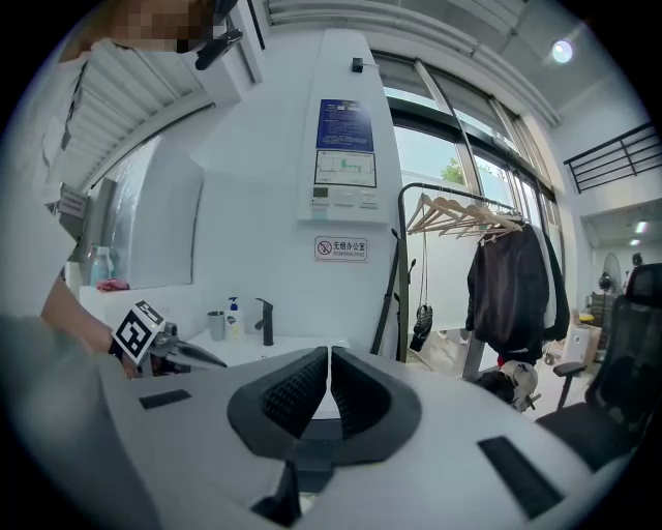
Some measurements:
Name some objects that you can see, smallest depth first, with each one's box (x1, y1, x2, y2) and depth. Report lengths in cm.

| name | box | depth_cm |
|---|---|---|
| gray cup | [208, 311, 225, 342] | 56.2 |
| white pump bottle | [225, 297, 245, 342] | 57.3 |
| black faucet | [254, 298, 274, 346] | 60.1 |
| black clothes rack | [370, 182, 515, 362] | 62.9 |
| no smoking sign | [314, 236, 368, 263] | 72.9 |

